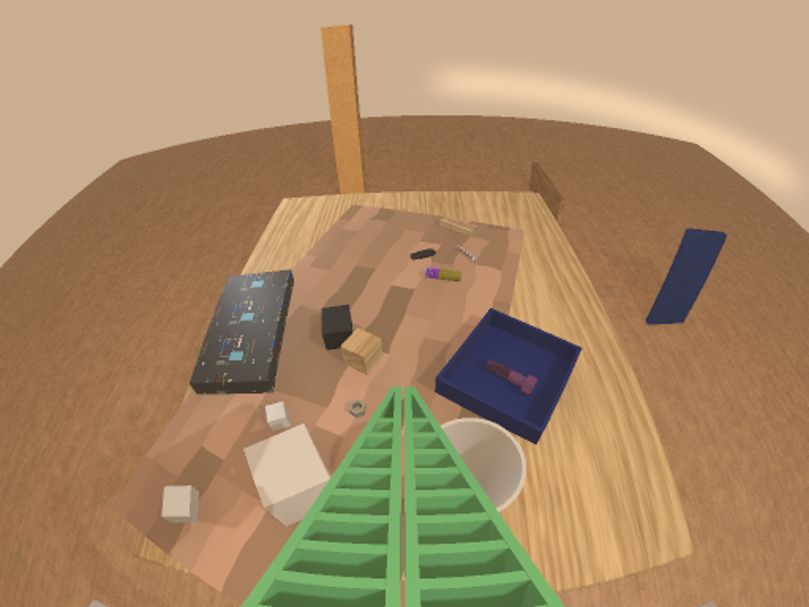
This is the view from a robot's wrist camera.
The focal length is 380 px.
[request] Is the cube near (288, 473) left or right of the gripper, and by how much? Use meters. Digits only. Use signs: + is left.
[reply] +0.092
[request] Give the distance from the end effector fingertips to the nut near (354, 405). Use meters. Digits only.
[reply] 0.235
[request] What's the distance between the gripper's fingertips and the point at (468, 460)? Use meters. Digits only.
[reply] 0.162
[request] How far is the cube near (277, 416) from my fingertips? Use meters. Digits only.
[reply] 0.241
